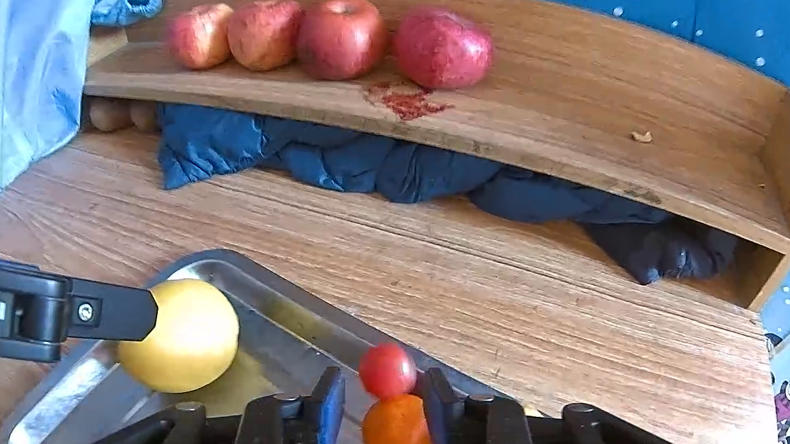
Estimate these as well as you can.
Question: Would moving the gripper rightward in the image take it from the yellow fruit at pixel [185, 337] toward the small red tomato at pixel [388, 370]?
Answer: Yes

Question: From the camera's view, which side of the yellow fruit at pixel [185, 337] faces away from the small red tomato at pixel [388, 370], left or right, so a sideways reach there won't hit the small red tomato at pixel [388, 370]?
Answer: Left

